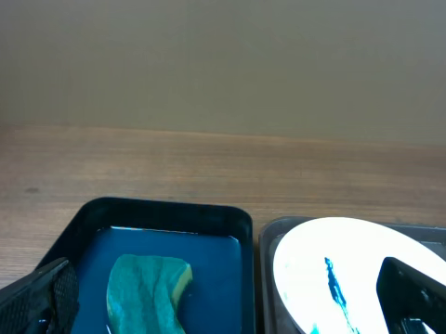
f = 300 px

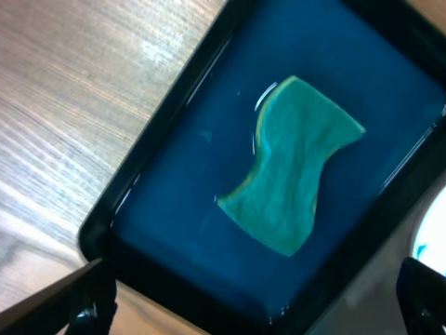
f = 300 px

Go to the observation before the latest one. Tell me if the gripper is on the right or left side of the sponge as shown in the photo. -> Right
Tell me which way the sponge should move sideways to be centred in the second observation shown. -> Left
